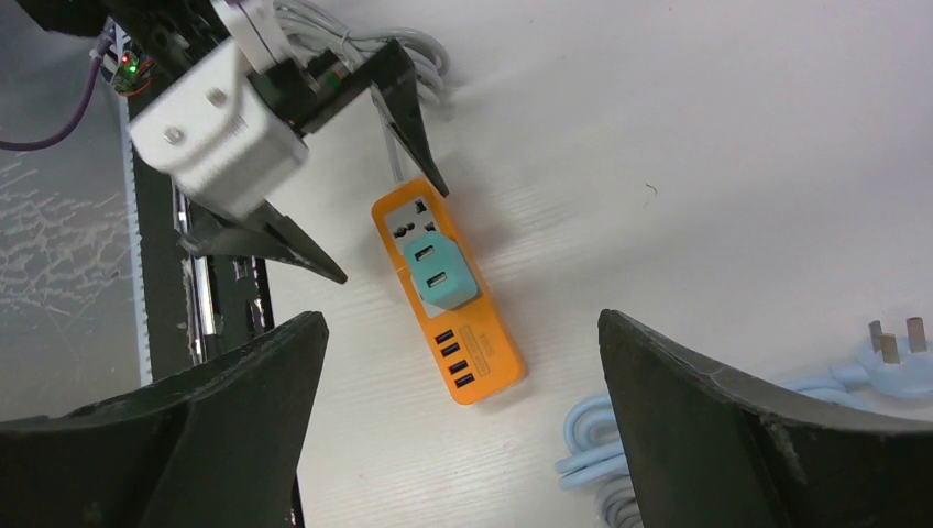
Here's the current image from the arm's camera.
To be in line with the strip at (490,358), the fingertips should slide 2 centimeters to the right.
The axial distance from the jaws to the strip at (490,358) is 6 centimeters.
